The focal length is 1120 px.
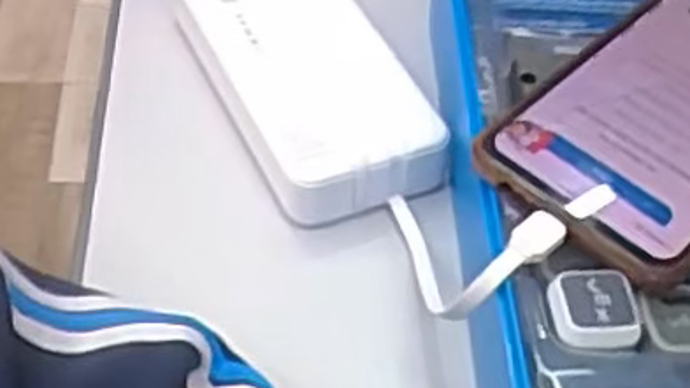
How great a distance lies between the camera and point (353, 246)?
0.419 meters

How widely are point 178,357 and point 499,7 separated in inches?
9.79

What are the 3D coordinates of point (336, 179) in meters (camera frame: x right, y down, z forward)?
(-0.003, -0.005, 0.407)

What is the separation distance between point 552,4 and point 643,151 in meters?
0.158

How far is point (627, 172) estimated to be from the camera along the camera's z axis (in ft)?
1.143

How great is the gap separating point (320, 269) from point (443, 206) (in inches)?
2.33

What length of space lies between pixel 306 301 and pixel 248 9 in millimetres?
134

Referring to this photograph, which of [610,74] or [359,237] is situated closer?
[610,74]

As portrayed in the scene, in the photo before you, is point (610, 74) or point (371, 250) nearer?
point (610, 74)

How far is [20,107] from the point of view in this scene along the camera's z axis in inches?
54.12

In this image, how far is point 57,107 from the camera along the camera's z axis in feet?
4.473

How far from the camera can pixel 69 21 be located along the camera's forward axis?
1.435 metres

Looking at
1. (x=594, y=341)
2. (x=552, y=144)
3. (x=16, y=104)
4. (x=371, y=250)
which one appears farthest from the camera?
(x=16, y=104)

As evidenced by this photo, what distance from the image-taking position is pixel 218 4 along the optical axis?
46.9cm

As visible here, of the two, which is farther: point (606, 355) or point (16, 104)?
point (16, 104)

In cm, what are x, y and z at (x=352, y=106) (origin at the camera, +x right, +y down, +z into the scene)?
(0.3, -3.4, 42.8)

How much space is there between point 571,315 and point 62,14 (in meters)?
1.248

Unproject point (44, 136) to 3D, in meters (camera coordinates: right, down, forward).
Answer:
(-0.369, -0.071, 1.366)

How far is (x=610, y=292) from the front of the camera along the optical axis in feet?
1.057

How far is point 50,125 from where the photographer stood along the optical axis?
1.372 meters

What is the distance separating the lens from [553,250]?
1.088 feet

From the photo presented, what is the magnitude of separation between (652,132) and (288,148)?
13.0cm

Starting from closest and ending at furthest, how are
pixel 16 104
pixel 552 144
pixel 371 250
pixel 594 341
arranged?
pixel 594 341
pixel 552 144
pixel 371 250
pixel 16 104
